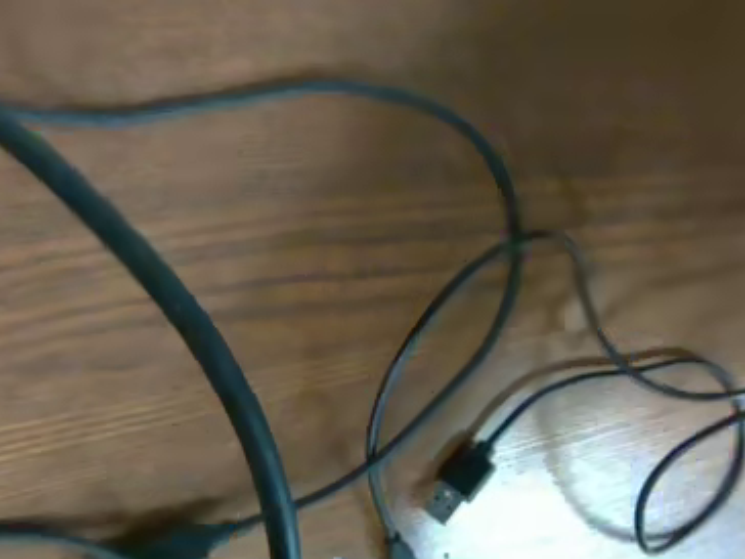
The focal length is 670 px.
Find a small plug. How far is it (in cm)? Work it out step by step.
Location: (463, 474)
Edge pixels: (432, 514), (486, 444)
Size in pixels = sqrt((486 - 432)^2 + (514 - 444)^2) = 88 px
Real size ≈ 3.4 cm
Distance = focal length * real size / size in pixels = 670 * 3.4 / 88 = 25.9 cm
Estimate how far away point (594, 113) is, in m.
0.257
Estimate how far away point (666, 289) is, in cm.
28.3
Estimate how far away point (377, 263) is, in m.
0.231
